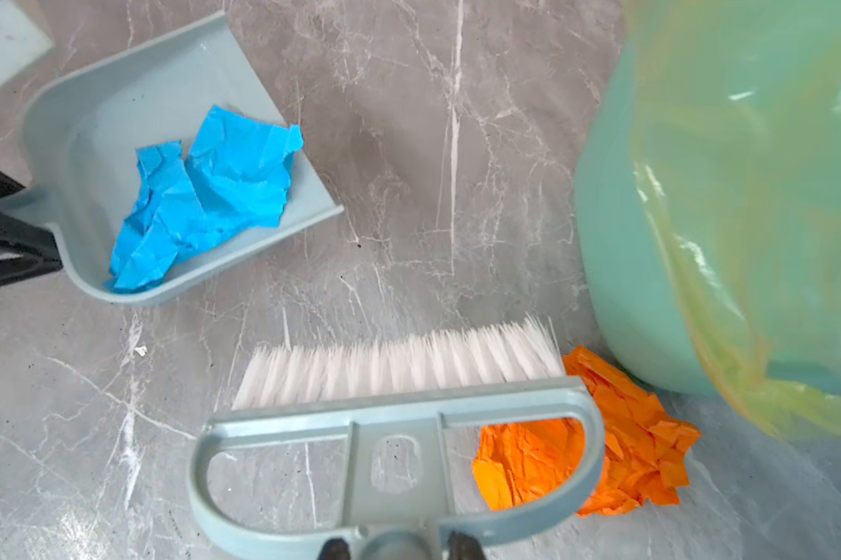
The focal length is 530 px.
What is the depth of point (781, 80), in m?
0.129
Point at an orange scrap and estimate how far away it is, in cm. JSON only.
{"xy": [526, 456], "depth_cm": 30.4}
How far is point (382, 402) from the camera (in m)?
0.132
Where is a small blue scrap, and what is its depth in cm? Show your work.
Position in the image: (209, 195)
Endpoints: (121, 228), (301, 137)
Size in the image = sqrt((301 - 121)^2 + (228 - 137)^2) = 202 px
Actual size ≈ 8.9 cm
Depth = focal length * actual size / size in the image = 530 * 8.9 / 202 = 23.4 cm
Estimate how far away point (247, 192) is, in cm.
24.6
